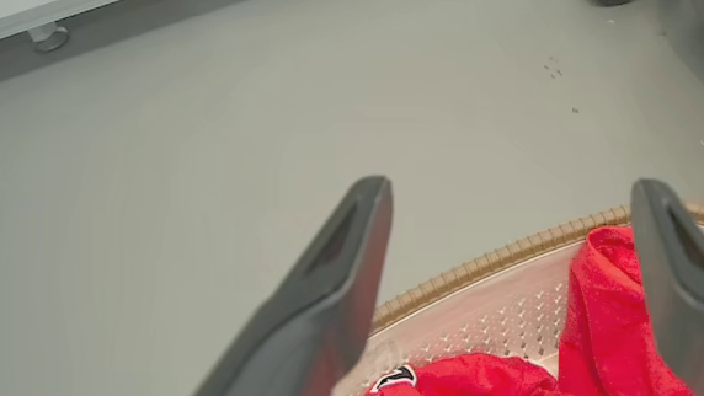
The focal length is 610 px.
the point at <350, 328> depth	8.7 centimetres.
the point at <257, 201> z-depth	56.7 centimetres.
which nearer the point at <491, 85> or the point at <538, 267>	The point at <538, 267>.
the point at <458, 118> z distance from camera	57.2 centimetres.
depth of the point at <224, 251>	54.6 centimetres.
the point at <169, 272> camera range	54.7 centimetres.
